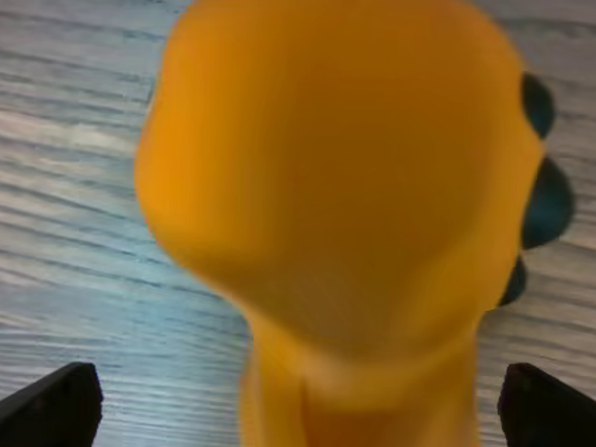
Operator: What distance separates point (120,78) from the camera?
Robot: About 106 millimetres
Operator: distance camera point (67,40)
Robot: About 102 millimetres
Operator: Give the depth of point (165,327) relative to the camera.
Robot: About 144 millimetres
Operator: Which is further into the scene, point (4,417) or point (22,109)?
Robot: Point (22,109)
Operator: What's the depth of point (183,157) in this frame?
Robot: About 61 millimetres
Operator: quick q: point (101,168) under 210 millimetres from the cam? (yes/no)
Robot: Yes
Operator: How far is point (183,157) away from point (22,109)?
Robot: About 75 millimetres
